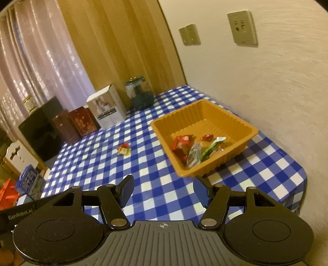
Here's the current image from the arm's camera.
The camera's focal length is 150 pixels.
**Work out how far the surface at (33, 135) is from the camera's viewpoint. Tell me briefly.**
It's roughly 85.0 cm from the lens.

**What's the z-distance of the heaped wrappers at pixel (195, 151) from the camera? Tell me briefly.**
I'd estimate 37.3 cm.

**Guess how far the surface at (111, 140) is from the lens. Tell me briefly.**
That's 65.4 cm.

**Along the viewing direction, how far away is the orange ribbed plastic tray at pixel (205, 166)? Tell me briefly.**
Somewhere near 29.4 cm.

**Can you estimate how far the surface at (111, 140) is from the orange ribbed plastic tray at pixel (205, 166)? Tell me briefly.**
I'd say 47.9 cm.

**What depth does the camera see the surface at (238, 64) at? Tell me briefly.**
Its depth is about 35.2 cm.

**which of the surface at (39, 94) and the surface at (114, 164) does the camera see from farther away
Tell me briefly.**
The surface at (39, 94) is further away.

